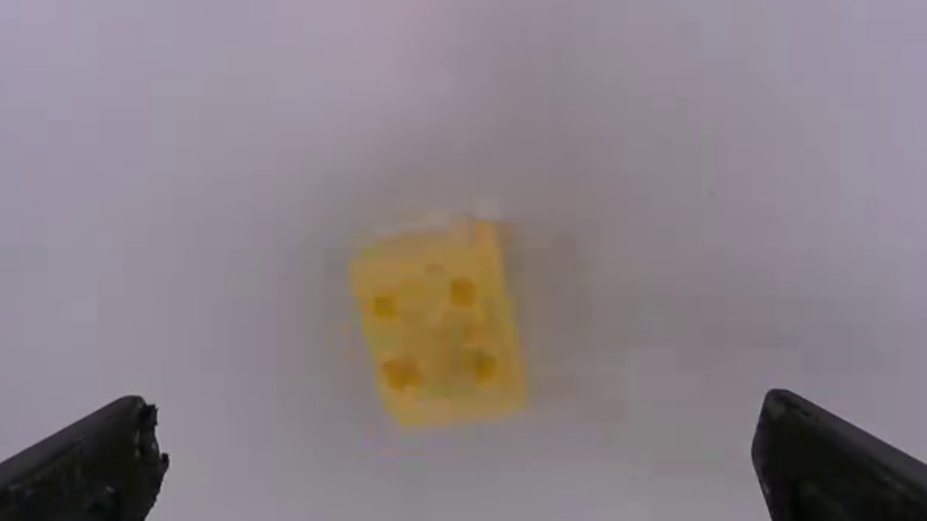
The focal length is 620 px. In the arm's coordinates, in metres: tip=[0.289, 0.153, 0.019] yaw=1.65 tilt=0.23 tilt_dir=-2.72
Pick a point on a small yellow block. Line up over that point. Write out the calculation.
Small yellow block: pixel (436, 323)
Spot straight below the gripper: (470, 331)
Gap right in the image ≈ -0.007 m
Gap up in the image ≈ 0.002 m
Image right, in the arm's axes = (cos(yaw), sin(yaw)) = (cos(1.65), sin(1.65)) = (-0.079, 0.997)
Image up, in the arm's axes = (-sin(yaw), cos(yaw)) = (-0.997, -0.079)
Move = gap right × image right + gap up × image up = -0.007 × (-0.079, 0.997) + 0.002 × (-0.997, -0.079) = (-0.001, -0.007) m
Goal = tip + move = (0.289, 0.153) + (-0.001, -0.007) = (0.288, 0.146) m
Distance to move = √((-0.001)² + (-0.007)²) = 0.007 m
Lined up to begin with (within 0.02 m)? 0.007 < 0.02, so yes
